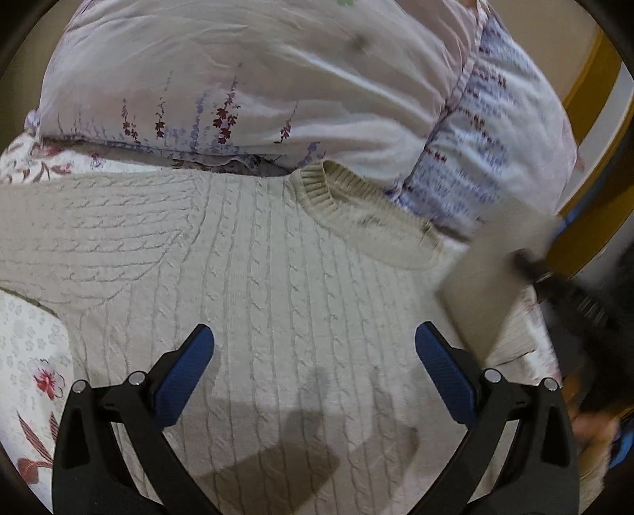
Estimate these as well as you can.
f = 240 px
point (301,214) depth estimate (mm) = 222
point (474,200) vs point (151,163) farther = point (474,200)
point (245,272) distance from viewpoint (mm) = 164
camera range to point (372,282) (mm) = 212
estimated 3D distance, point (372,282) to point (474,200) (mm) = 247
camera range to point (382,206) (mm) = 276
